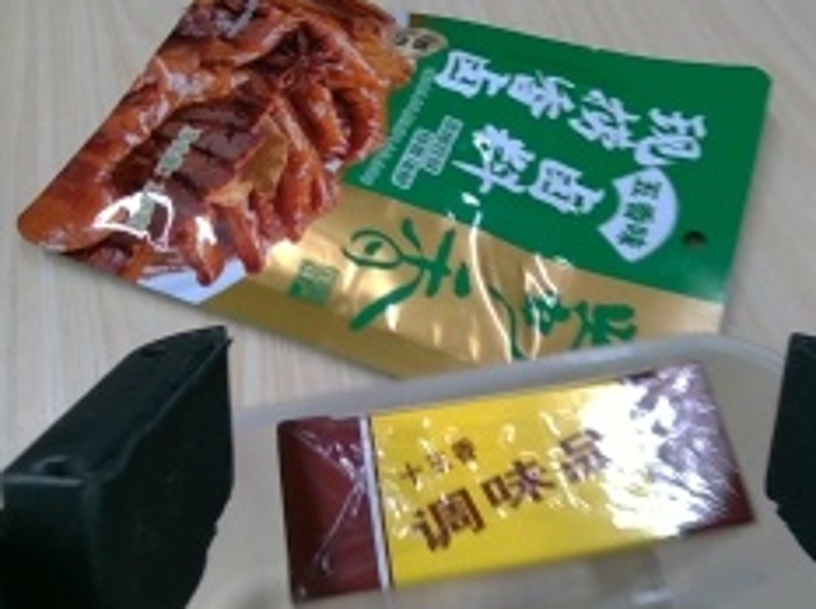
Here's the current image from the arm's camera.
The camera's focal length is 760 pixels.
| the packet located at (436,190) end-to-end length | 22.8 cm |
